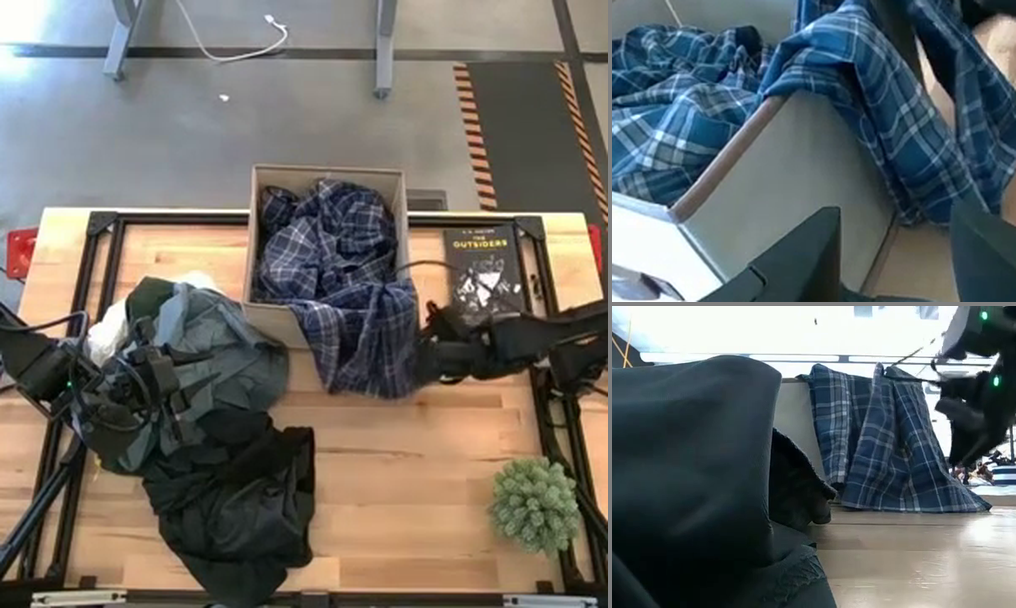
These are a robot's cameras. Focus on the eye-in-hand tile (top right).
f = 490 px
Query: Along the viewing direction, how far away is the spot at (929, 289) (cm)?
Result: About 38.0 cm.
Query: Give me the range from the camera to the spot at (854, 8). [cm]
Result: About 29.9 cm.
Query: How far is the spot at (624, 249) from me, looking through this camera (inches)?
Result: About 11.2 in.
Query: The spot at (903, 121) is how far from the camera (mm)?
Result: About 306 mm.
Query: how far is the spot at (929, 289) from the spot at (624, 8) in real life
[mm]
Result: About 401 mm.
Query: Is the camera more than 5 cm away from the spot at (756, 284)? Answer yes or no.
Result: Yes.
